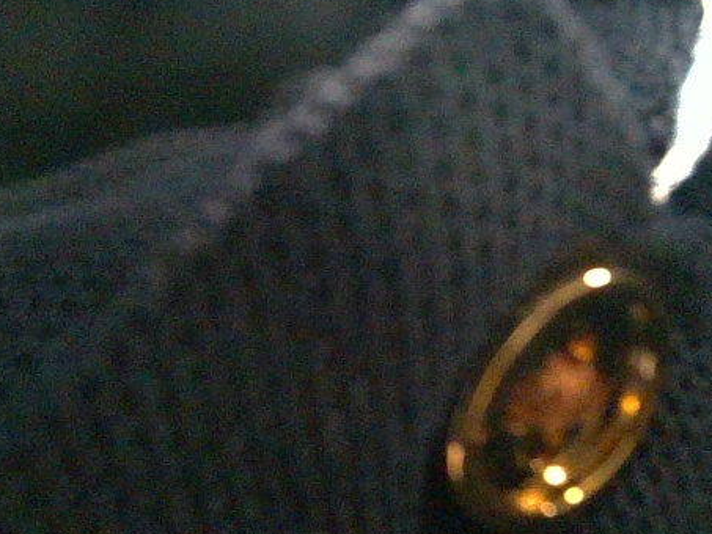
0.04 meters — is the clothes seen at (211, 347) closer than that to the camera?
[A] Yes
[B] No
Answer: B
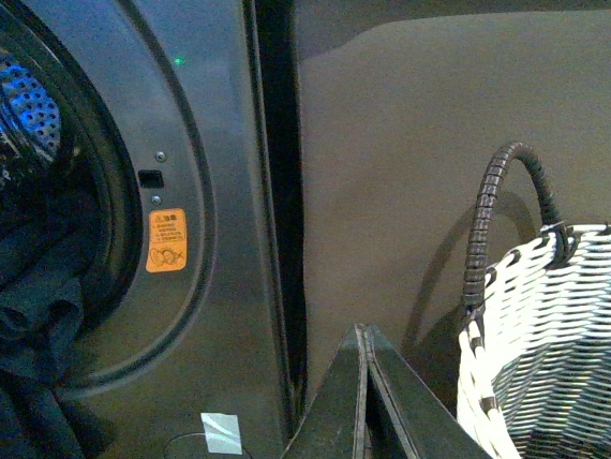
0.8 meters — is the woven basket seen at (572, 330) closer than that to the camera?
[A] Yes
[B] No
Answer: A
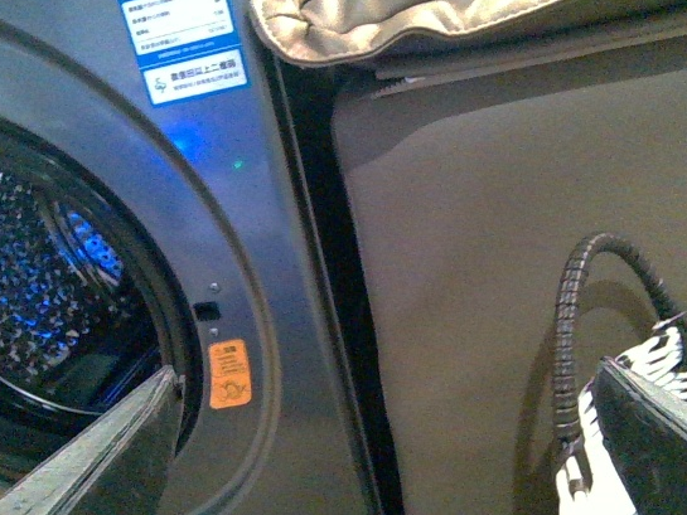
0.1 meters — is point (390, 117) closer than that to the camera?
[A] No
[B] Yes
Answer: A
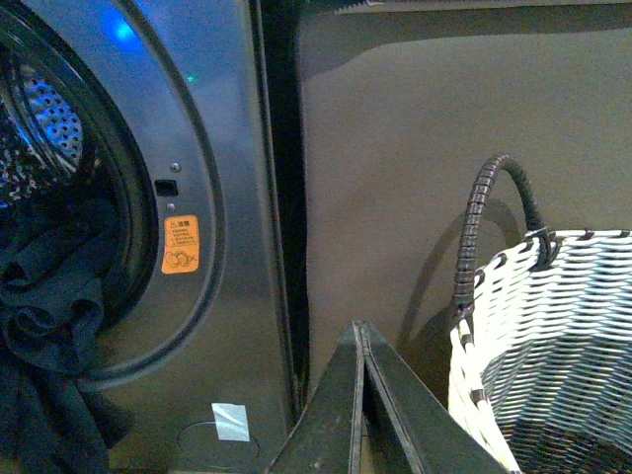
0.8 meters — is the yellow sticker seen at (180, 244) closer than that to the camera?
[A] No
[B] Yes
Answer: B
